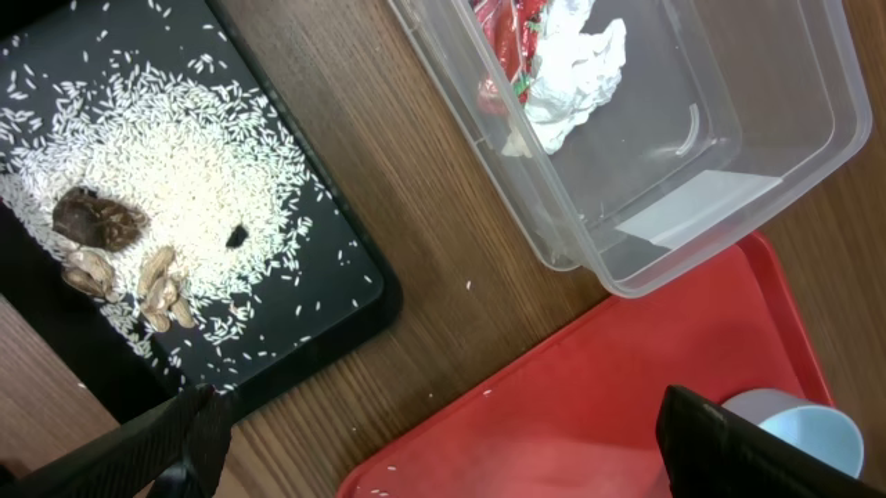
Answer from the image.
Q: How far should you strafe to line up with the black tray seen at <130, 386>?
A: For the black tray seen at <130, 386>: 207 millimeters left.
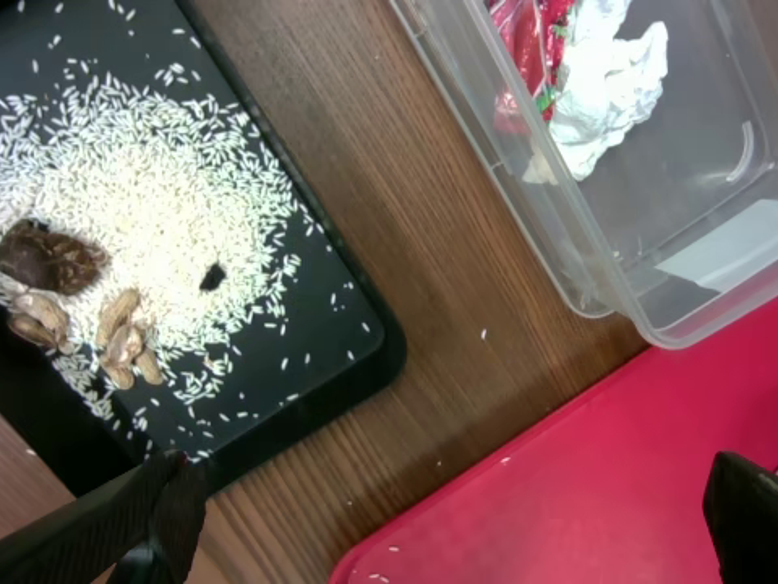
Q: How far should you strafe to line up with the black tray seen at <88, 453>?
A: For the black tray seen at <88, 453>: 207 millimeters left.
